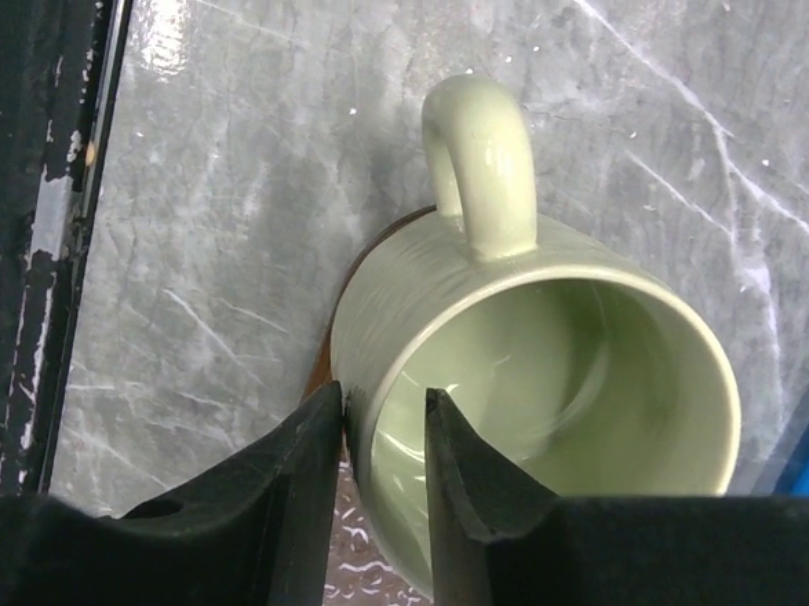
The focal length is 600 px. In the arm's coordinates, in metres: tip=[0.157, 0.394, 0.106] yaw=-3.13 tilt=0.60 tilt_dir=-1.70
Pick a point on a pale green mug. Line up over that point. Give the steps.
Pale green mug: pixel (496, 311)
Spot straight below the gripper: (368, 309)
Error right in the image ≈ 0.043 m
Error up in the image ≈ 0.007 m
Image right, in the arm's axes = (cos(yaw), sin(yaw)) = (cos(-3.13), sin(-3.13)) = (-1.000, -0.012)
Image up, in the arm's axes = (-sin(yaw), cos(yaw)) = (0.012, -1.000)
Move = error right * image right + error up * image up = 0.043 * (-1.000, -0.012) + 0.007 * (0.012, -1.000) = (-0.043, -0.008) m
Target = tip + move = (0.157, 0.394) + (-0.043, -0.008) = (0.114, 0.386) m
Length of the move = sqrt((-0.043)^2 + (-0.008)^2) = 0.044 m
Already lined up (within 0.02 m)? 0.044 >= 0.02, so no
